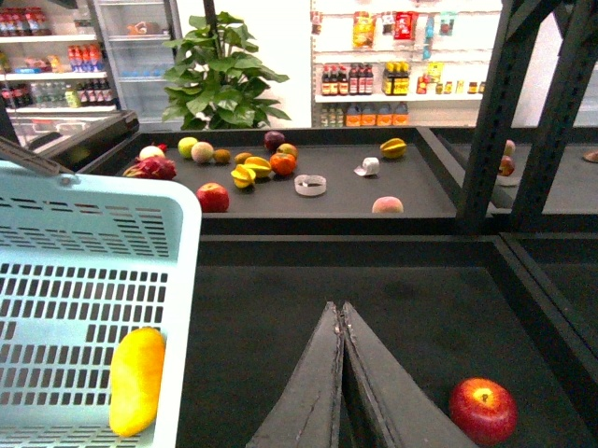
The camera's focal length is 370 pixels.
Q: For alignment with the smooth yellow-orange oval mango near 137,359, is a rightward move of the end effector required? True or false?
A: false
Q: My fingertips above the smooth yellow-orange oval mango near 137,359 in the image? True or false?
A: true
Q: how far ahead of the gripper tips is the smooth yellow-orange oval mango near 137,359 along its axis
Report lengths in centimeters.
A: 20.4
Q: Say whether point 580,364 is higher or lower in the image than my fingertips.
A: lower
